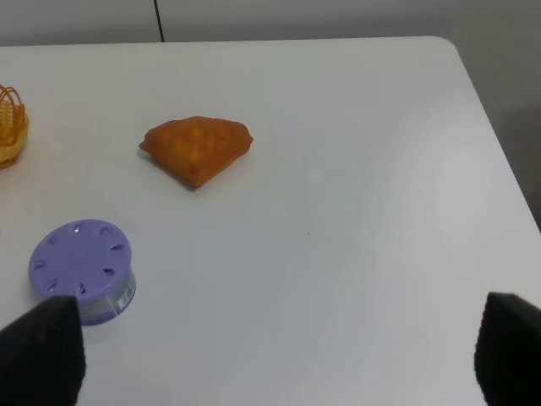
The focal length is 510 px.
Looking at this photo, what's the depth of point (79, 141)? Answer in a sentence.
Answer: Point (79, 141) appears at a camera distance of 57.3 centimeters.
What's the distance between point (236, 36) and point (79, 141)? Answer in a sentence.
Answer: Point (79, 141) lies at a distance from point (236, 36) of about 27.3 centimeters.
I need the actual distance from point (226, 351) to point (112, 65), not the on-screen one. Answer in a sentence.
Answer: The distance from point (226, 351) to point (112, 65) is 42.8 centimeters.
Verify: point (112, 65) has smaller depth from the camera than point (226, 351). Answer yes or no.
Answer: No.
